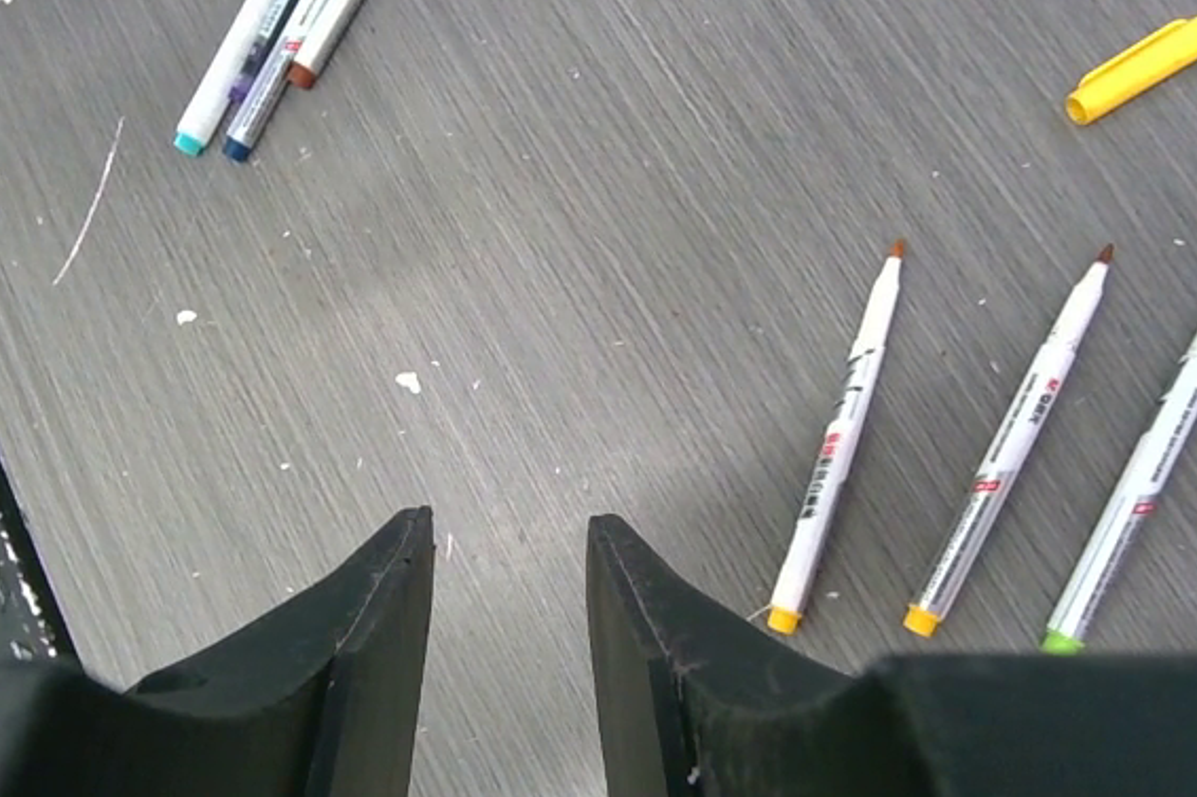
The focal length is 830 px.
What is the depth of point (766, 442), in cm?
28.5
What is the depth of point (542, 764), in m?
0.301
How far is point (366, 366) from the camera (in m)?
0.327
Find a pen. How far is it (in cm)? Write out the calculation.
Location: (1054, 358)
Endpoints: (918, 633), (1111, 246)
Apparent size = sqrt((1111 - 918)^2 + (633 - 246)^2) = 432 px
True size: about 13.5 cm
Depth = focal length * true size / apparent size = 830 * 13.5 / 432 = 25.9 cm
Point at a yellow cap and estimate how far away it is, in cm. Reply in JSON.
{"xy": [918, 620], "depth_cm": 26.2}
